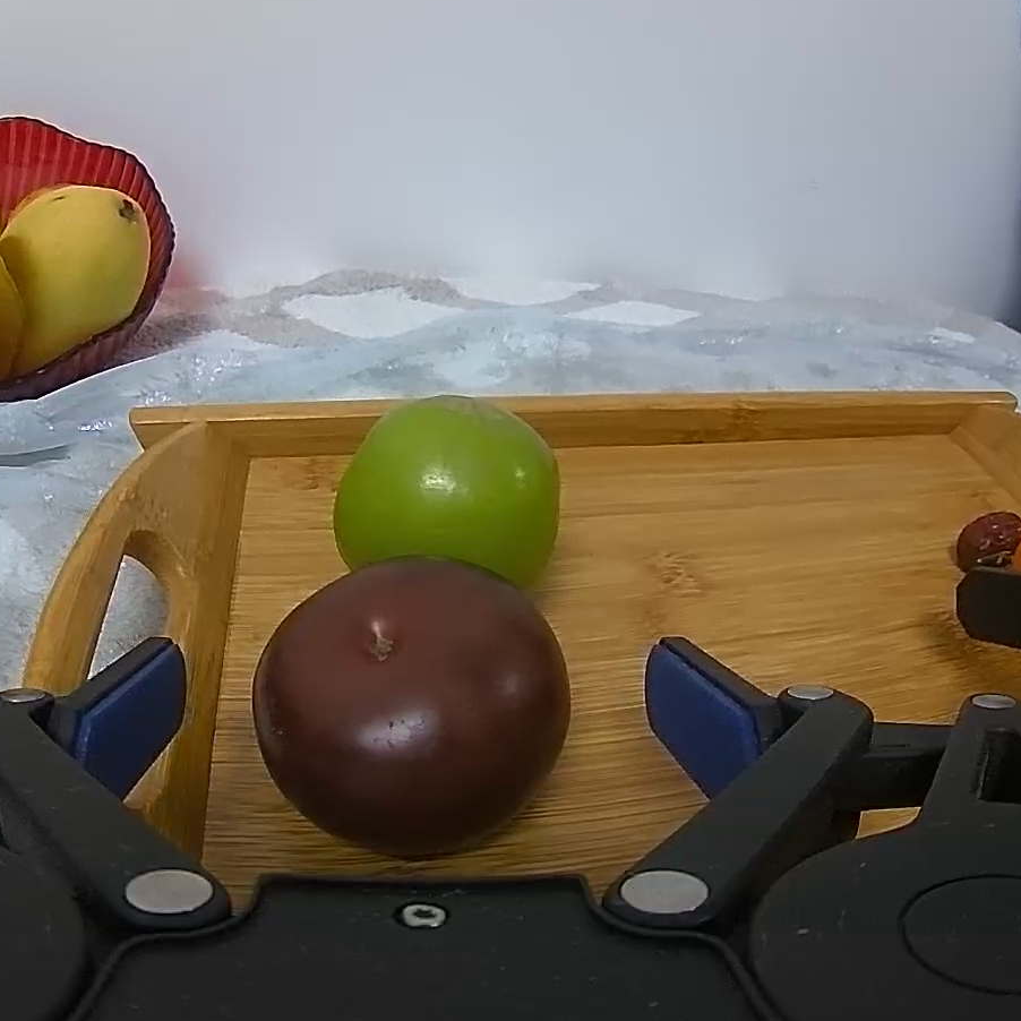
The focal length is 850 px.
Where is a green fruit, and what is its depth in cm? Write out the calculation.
Position in the image: (446, 491)
Edge pixels: (341, 477), (559, 499)
Span in the image = √((559 − 341)² + (499 − 477)²) = 219 px
True span ≈ 5.6 cm
Depth = focal length × true span / span in the image = 850 × 5.6 / 219 = 21.7 cm
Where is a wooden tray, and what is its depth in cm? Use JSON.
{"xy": [765, 546], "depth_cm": 25.8}
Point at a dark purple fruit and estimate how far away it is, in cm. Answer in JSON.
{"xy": [410, 705], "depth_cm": 15.0}
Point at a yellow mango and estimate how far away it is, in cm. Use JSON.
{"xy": [76, 273], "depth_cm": 36.1}
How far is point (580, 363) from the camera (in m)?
0.414
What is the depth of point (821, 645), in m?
0.217
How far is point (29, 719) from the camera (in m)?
0.093
